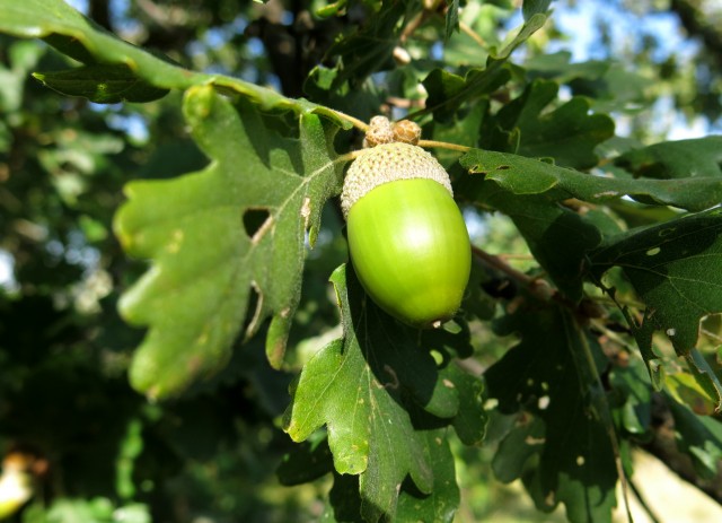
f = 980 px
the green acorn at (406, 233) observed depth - 6 in
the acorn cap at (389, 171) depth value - 6 in
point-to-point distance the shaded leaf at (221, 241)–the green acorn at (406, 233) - 1 in
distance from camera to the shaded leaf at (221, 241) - 5 in
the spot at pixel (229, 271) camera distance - 5 in
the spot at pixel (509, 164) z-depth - 6 in
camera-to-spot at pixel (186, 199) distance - 5 in
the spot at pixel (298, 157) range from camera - 6 in
